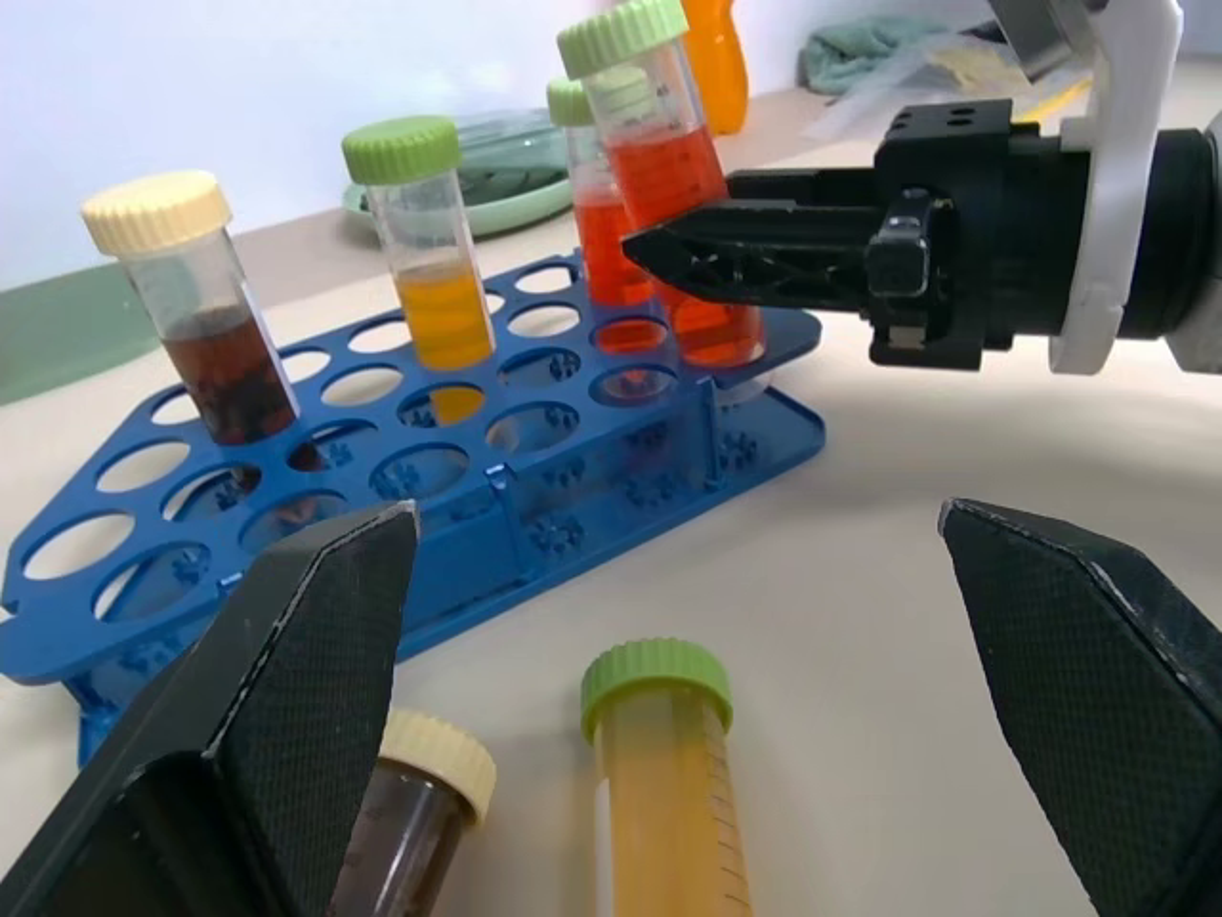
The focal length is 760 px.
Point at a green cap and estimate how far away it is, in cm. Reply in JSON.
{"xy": [396, 151], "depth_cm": 21.4}
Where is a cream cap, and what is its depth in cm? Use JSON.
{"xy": [149, 214], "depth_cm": 19.3}
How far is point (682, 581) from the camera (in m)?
0.23
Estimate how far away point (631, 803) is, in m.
0.15
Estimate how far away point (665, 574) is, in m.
0.23
